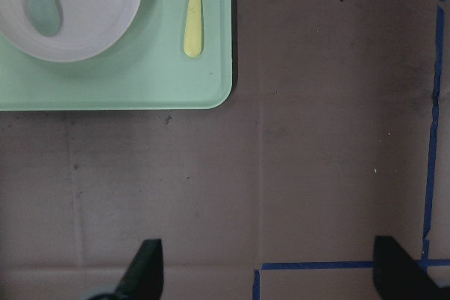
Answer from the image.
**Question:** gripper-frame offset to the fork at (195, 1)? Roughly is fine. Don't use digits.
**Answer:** Seven centimetres to the left, eighteen centimetres up, twenty-nine centimetres forward.

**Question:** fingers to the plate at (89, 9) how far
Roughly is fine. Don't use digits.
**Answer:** Thirty-nine centimetres.

